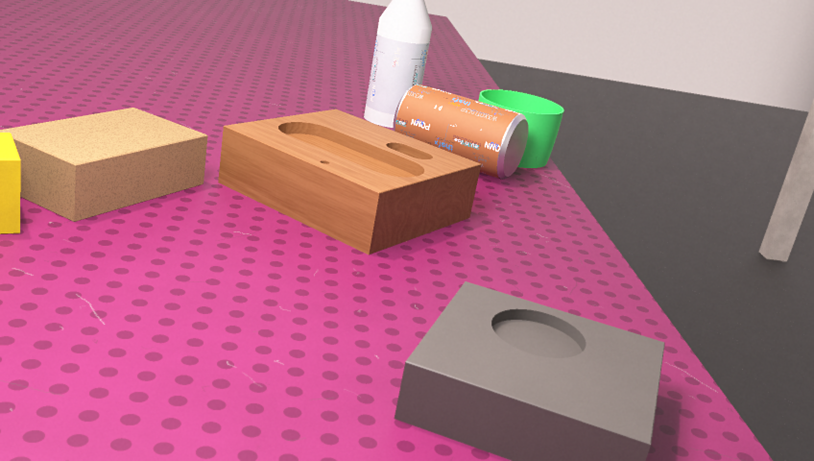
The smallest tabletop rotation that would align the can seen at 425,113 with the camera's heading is 66 deg.
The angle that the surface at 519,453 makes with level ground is 90 deg.
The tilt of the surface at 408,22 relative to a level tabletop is 64 deg.
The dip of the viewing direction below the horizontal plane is 22 deg.
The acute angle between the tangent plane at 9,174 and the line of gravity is 0 deg.
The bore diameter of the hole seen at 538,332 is 5.4 cm.
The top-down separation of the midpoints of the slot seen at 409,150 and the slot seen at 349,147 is 5.2 cm.
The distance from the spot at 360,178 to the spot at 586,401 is 26.8 cm.
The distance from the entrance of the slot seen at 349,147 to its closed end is 1.0 cm.
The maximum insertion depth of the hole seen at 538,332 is 0.7 cm.
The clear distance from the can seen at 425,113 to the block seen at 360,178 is 7.7 cm.
